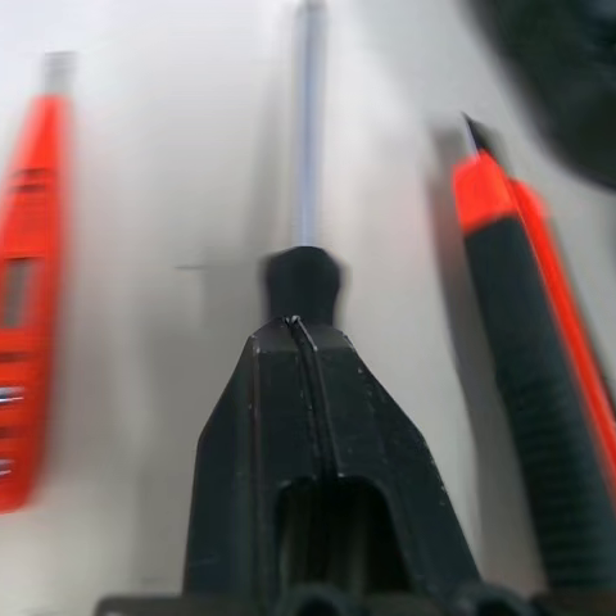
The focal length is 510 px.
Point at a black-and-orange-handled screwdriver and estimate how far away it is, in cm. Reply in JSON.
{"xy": [590, 506], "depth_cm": 8.2}
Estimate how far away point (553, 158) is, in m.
0.131
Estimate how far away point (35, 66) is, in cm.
13.3
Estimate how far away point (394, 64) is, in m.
0.140
